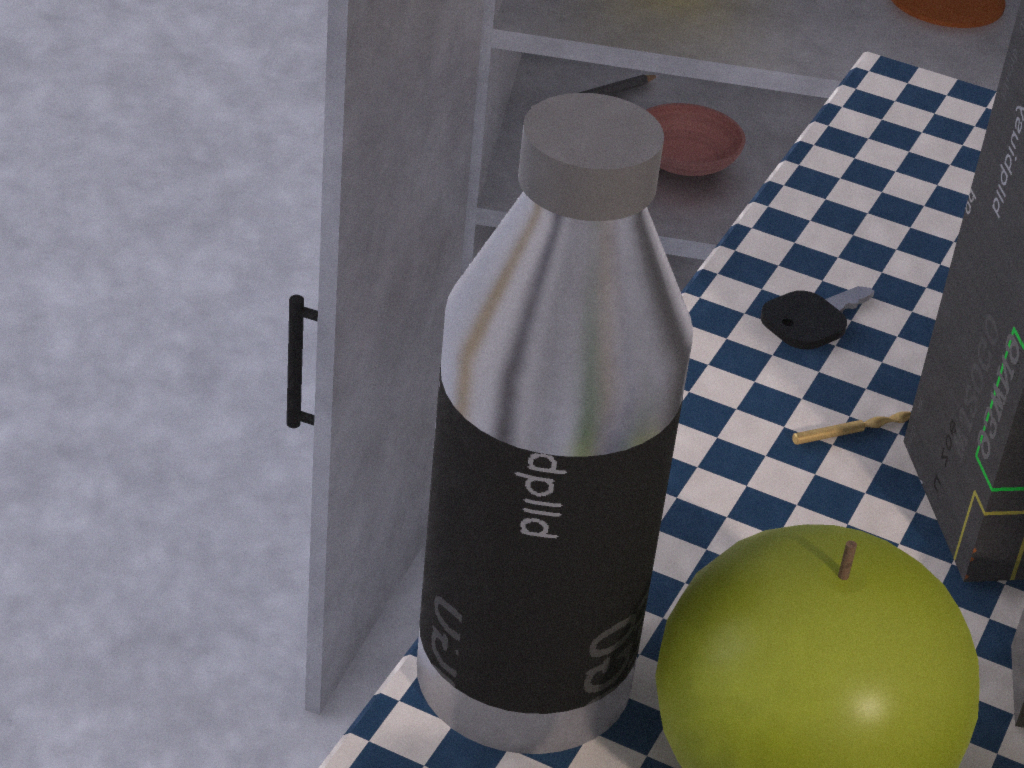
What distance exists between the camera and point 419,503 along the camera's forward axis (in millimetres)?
1896

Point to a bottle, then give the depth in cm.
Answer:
(554,439), 46.2 cm

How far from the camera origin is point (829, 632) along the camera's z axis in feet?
1.549

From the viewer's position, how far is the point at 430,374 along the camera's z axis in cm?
180.5

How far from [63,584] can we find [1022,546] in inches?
55.59

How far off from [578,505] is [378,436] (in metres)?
1.240

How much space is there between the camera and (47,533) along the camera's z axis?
1.927 metres

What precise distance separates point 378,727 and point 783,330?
0.211m

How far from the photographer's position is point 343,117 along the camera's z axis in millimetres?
1408

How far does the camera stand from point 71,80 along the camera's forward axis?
253.5 centimetres

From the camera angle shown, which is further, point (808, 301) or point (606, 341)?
point (808, 301)

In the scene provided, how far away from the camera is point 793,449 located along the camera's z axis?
0.628 metres

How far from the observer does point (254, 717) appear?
69.93 inches

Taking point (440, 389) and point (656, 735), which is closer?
point (440, 389)

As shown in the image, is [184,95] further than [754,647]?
Yes

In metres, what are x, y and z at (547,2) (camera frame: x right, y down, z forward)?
(0.029, -0.308, 1.696)

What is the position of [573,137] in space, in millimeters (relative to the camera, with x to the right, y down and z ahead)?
(13, -52, 441)

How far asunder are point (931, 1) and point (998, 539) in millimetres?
1239
